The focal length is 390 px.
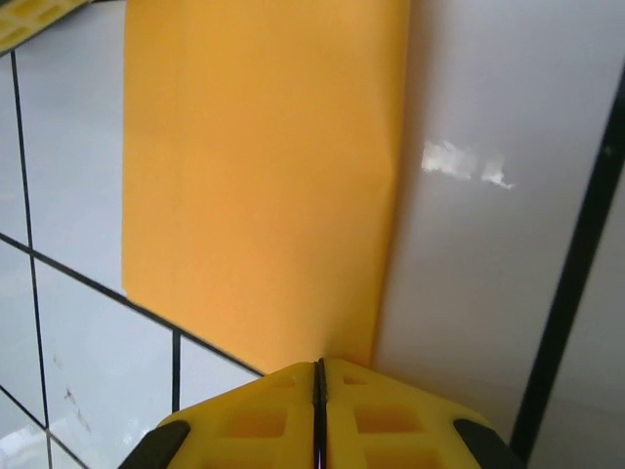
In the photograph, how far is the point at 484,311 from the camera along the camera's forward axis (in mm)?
74

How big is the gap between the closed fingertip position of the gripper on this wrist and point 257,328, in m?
0.024

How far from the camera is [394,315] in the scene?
85mm

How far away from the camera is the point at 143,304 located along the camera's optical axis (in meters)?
0.135

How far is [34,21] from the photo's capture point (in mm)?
100

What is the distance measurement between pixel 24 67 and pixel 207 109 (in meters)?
0.102

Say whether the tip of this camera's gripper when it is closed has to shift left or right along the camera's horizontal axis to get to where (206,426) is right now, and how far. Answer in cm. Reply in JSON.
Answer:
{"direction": "left", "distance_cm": 1.9}

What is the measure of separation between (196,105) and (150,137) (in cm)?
2.2

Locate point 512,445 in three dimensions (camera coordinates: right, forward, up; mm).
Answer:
(40, 76, -41)

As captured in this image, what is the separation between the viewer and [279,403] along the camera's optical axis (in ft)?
0.229

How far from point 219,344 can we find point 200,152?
57mm

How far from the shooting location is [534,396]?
7.2 cm

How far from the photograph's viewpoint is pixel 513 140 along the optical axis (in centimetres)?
6.7

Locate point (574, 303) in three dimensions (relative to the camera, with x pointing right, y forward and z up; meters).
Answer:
(0.045, 0.066, -0.011)

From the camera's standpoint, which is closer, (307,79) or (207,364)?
(307,79)

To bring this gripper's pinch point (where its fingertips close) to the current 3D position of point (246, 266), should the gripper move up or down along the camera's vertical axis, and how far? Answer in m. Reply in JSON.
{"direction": "up", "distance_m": 0.027}

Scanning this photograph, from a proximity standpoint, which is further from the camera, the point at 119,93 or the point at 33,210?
the point at 33,210

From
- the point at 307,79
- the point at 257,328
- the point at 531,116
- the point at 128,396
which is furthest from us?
the point at 128,396

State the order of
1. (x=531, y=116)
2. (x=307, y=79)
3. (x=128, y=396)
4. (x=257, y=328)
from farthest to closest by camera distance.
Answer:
(x=128, y=396) > (x=257, y=328) > (x=307, y=79) > (x=531, y=116)

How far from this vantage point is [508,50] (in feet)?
0.212

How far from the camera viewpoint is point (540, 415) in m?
0.072

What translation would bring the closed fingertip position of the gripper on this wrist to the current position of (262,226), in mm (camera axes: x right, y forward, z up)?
(-15, 6, 38)

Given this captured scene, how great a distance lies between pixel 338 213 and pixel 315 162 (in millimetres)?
13

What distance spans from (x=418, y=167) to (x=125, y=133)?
0.314ft

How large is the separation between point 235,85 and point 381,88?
1.53 inches

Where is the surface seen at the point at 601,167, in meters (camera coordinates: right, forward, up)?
(0.046, 0.061, 0.011)

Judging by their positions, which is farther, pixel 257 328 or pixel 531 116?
pixel 257 328
